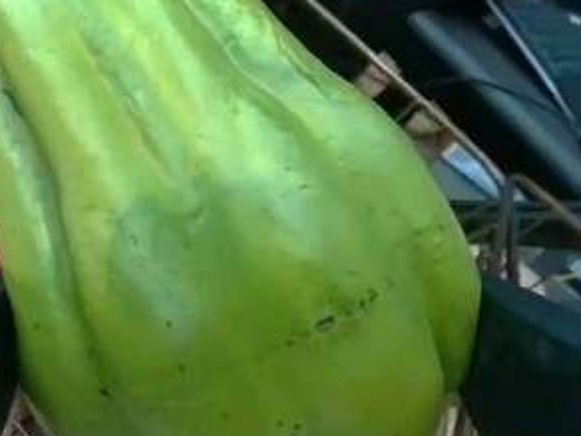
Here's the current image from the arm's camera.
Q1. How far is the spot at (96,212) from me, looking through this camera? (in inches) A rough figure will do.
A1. approx. 3 in

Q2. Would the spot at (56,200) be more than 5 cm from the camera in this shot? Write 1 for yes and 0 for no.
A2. 1

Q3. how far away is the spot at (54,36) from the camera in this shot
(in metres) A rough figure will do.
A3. approx. 0.08 m

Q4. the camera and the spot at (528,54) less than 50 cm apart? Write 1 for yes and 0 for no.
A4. 0

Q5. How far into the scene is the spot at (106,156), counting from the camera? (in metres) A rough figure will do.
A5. approx. 0.08 m

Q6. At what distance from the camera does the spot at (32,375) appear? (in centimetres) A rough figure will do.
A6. approx. 9 cm

